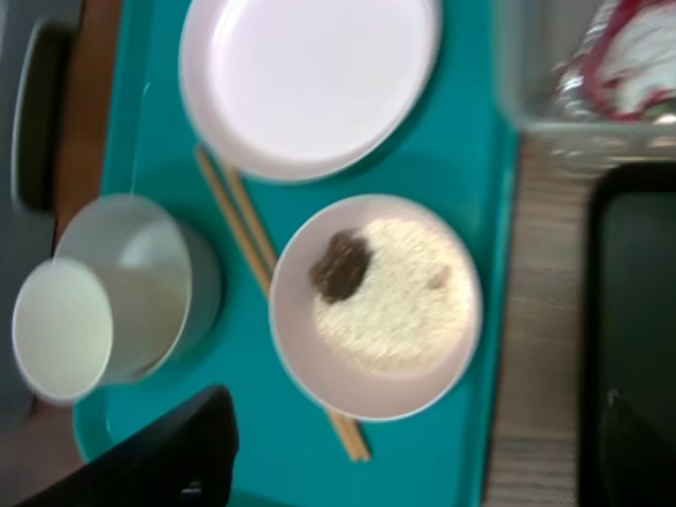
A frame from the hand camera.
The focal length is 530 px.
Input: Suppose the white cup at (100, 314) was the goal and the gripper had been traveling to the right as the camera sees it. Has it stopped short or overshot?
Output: Overshot.
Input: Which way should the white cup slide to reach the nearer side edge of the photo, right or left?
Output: Left.
